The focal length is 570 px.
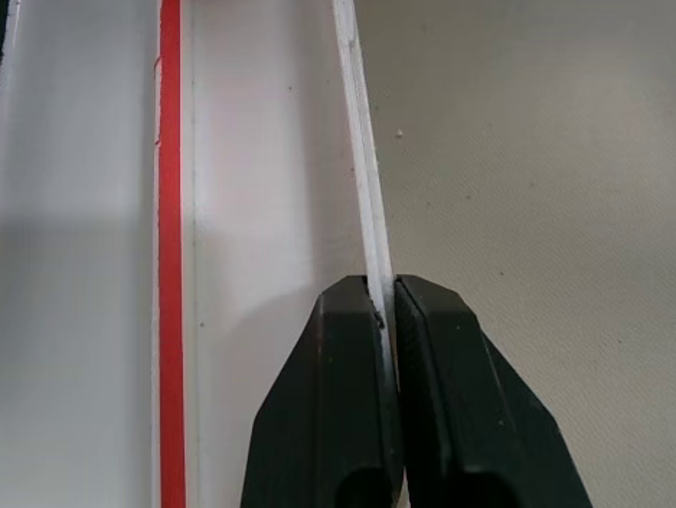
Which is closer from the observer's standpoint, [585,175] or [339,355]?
[339,355]

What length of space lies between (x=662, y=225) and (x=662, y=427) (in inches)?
1.63

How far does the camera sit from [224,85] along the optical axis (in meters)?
0.134

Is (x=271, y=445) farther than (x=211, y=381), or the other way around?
(x=211, y=381)

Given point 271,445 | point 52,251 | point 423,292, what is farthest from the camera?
point 52,251

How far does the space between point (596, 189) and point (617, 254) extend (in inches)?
0.64

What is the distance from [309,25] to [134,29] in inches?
1.70

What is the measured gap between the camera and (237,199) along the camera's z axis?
12.4 centimetres

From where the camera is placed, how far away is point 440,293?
0.085 m

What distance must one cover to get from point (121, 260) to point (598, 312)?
0.321ft

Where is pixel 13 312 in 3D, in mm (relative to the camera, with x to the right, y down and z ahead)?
(-67, 12, 117)

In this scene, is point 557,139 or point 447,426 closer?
point 447,426

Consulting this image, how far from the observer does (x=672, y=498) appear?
0.097 m

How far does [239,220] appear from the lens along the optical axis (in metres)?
0.122

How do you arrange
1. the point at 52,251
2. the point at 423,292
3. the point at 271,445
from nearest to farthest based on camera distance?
the point at 271,445 < the point at 423,292 < the point at 52,251

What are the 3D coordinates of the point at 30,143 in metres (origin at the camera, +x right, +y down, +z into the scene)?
(-0.070, -0.025, 0.129)

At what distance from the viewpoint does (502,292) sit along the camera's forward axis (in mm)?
114

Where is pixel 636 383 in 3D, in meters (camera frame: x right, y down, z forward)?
(0.056, 0.024, 0.105)

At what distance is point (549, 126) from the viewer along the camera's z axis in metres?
0.131

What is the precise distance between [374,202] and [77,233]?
0.066 metres

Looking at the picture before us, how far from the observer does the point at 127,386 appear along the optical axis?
0.361 feet

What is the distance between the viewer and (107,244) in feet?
0.401

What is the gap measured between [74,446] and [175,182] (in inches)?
2.24
